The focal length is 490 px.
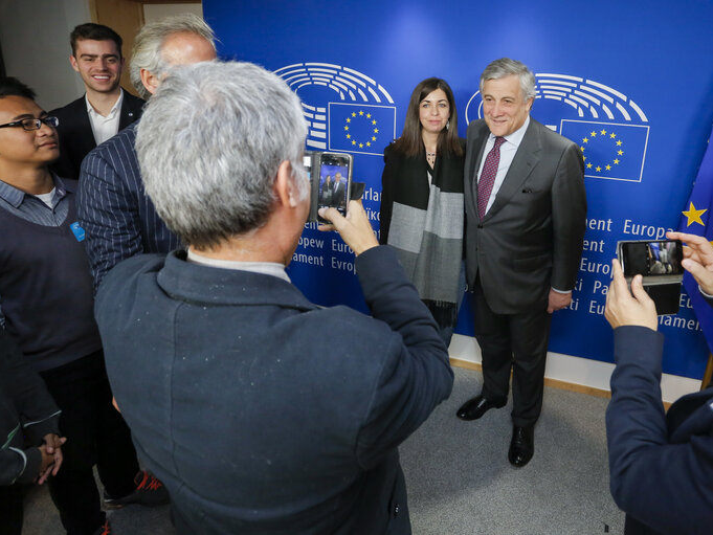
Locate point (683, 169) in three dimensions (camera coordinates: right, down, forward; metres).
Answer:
(1.65, -0.50, 2.55)

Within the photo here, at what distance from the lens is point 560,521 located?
7.22 feet

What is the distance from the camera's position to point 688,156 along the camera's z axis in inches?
99.8

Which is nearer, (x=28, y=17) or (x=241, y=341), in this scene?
(x=241, y=341)

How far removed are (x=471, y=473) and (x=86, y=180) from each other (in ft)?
7.07

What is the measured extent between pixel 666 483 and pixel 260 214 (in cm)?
80

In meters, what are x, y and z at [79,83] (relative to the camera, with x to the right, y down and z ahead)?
(-2.38, -1.58, 4.17)

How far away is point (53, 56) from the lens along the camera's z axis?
4.16m

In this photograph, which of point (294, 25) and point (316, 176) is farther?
point (294, 25)

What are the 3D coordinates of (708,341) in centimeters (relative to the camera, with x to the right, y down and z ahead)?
(177, 38, 255)

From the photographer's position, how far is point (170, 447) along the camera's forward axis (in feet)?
2.57

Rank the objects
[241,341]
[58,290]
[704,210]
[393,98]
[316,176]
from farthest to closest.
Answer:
[393,98]
[704,210]
[58,290]
[316,176]
[241,341]

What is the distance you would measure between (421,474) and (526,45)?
231 cm

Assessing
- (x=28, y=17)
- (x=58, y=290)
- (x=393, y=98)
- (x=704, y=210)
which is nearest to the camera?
(x=58, y=290)

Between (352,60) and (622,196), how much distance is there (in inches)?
70.1

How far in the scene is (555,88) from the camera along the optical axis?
267 cm

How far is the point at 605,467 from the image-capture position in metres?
2.52

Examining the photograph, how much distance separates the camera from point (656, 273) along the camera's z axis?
1.50 meters

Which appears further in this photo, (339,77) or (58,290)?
(339,77)

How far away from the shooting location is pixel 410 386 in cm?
73

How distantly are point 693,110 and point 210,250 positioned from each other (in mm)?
2610

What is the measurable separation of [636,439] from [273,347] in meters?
0.71

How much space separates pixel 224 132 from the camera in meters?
0.69
